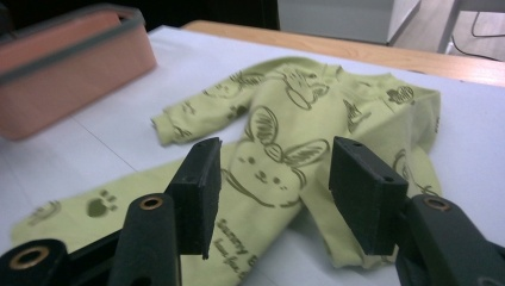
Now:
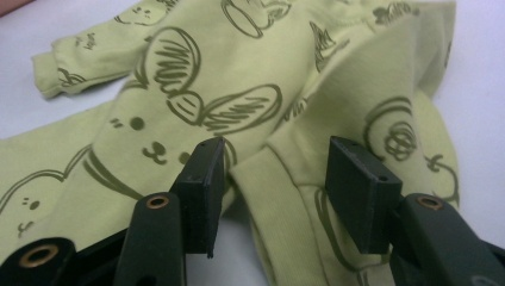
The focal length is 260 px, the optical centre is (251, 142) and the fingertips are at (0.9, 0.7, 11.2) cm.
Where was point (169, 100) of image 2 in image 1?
[265, 148]
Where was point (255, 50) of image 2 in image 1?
[308, 118]
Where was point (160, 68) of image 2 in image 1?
[258, 130]
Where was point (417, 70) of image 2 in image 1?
[415, 134]
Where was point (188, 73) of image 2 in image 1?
[273, 133]
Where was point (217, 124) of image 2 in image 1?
[291, 162]
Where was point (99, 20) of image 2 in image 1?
[191, 93]
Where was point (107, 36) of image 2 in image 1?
[201, 105]
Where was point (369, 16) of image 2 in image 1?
[384, 95]
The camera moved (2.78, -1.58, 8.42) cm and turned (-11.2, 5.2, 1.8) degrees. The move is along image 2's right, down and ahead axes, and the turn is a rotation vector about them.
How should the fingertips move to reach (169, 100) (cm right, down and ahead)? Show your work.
Same point in image 1: (265, 148)
Lens distortion: small
Without the rotation = (265, 148) rotated by (11.2, -5.2, -1.8) degrees = (241, 97)
Shift in x = 241 − 169 = 72 px
Pixels from centre = 241 − 251 = -10 px
Depth = (focal length × move right − pixels from centre × move ahead) ÷ shift = (260 × 2.78 − (-10) × 8.42) ÷ 72 = (722.8 − (-84.2)) ÷ 72 = 807 ÷ 72 = 11.2 cm
Right of the camera = (x − centre x) × depth ÷ focal length = (169 − 251) × 11.2 ÷ 260 = -3.5 cm
Down from the camera = (y − centre y) × depth ÷ focal length = (100 − 142) × 11.2 ÷ 260 = -1.8 cm
From the fingertips = (right, down, depth) − fingertips = (-3.5, -1.8, 11.2) − (0.9, 0.7, 11.2) = (-4.4, -2.5, 0.0) cm
Between the fingers? no
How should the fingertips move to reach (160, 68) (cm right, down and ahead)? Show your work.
Same point in image 1: (258, 130)
Lens distortion: small
Without the rotation = (258, 130) rotated by (11.2, -5.2, -1.8) degrees = (233, 78)
Shift in x = 233 − 160 = 73 px
Pixels from centre = 233 − 251 = -18 px
Depth = (focal length × move right − pixels from centre × move ahead) ÷ shift = (260 × 2.78 − (-18) × 8.42) ÷ 73 = (722.8 − (-151.56)) ÷ 73 = 874.36 ÷ 73 = 12.0 cm
Right of the camera = (x − centre x) × depth ÷ focal length = (160 − 251) × 12.0 ÷ 260 = -4.2 cm
Down from the camera = (y − centre y) × depth ÷ focal length = (68 − 142) × 12.0 ÷ 260 = -3.4 cm
From the fingertips = (right, down, depth) − fingertips = (-4.2, -3.4, 12.0) − (0.9, 0.7, 11.2) = (-5.1, -4.1, 0.8) cm
Between the fingers? no
